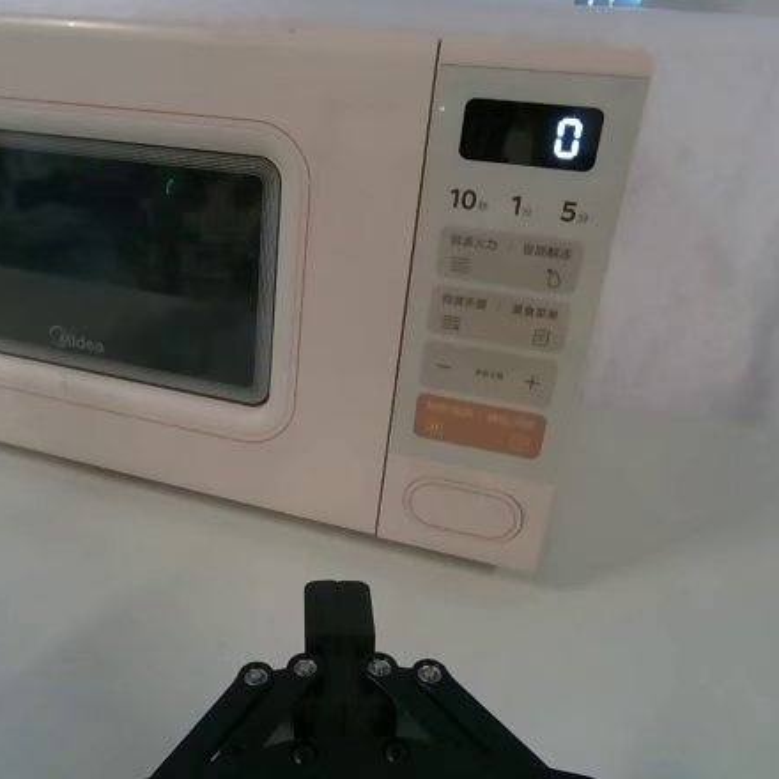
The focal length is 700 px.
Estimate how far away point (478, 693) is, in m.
0.288
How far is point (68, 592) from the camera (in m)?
0.325
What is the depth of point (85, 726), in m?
0.261
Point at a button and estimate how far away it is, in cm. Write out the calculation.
Pixel: (466, 507)
Endpoints: (403, 496), (523, 521)
Apparent span = √((523 − 403)² + (521 − 496)²) = 123 px
Actual span ≈ 5.7 cm
Distance from the camera = focal length × actual span ÷ apparent span = 700 × 5.7 ÷ 123 = 32.4 cm
